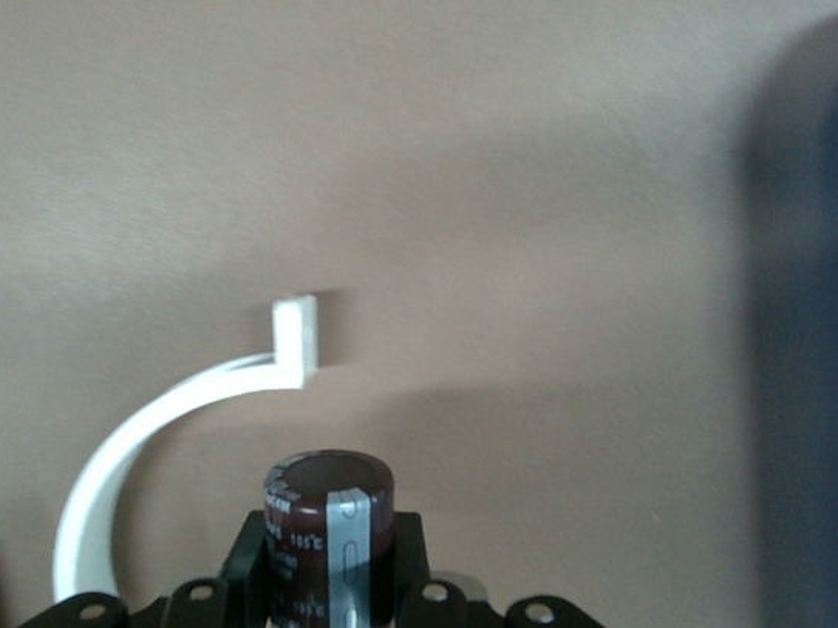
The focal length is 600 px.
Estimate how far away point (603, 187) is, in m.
0.181
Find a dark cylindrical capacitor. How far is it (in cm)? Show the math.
Position in the image: (328, 497)
Endpoints: (271, 568), (390, 568)
Size in the image = 390 - 271 = 119 px
Physical size: about 2.6 cm
Depth = focal length * physical size / size in the image = 600 * 2.6 / 119 = 13.1 cm
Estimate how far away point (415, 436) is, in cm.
20.2
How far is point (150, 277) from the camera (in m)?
0.194
